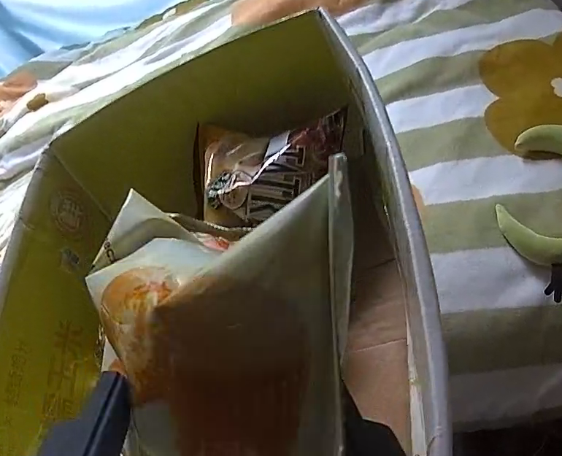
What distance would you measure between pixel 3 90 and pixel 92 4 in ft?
1.35

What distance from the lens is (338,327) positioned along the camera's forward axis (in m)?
0.09

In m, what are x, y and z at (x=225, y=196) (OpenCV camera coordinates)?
(-0.033, -0.019, 0.264)

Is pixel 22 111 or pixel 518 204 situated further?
pixel 22 111

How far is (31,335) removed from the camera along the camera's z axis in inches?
9.90

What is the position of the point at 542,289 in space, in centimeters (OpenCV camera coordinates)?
(26.6, 5.4, 39.6)

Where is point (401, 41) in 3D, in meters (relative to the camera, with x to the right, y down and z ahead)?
(0.200, -0.301, 0.666)

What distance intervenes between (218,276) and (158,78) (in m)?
0.24

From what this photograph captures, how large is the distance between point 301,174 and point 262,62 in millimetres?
86

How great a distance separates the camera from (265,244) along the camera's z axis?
0.288ft

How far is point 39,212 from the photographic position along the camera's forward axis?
0.29 metres

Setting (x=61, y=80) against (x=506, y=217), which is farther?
(x=61, y=80)

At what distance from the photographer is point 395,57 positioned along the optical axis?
0.65 meters

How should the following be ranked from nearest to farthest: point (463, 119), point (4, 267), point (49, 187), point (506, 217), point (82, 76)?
1. point (4, 267)
2. point (49, 187)
3. point (506, 217)
4. point (463, 119)
5. point (82, 76)

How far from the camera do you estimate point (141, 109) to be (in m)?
0.30

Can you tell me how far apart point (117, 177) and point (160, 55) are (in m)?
0.65

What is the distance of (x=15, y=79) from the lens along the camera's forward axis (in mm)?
1119

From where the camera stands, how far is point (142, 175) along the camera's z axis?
33.7cm

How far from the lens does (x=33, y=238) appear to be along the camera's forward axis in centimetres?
27.8

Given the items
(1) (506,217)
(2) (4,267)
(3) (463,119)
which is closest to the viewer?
(2) (4,267)

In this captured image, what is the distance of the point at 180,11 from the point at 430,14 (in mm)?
637

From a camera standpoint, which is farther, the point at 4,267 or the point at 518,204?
the point at 518,204

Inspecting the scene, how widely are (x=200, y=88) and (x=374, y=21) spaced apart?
1.778 feet
